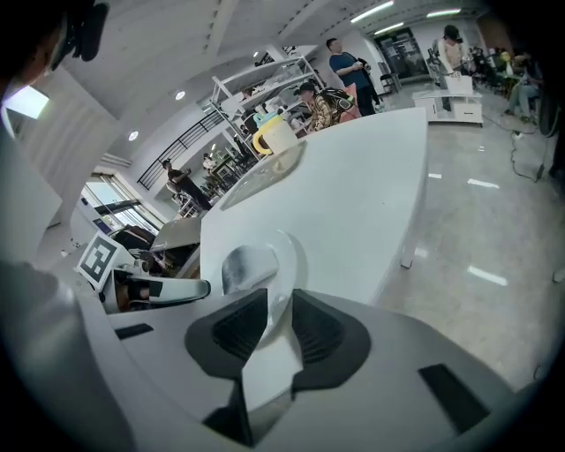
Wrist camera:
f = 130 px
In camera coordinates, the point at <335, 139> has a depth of 29.6 cm.
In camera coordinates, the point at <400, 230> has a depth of 8.9 cm.
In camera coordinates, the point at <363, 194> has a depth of 13.8 cm.
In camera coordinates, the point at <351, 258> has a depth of 10.3 cm.
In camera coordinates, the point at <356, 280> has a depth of 8.9 cm.
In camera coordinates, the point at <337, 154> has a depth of 23.9 cm.
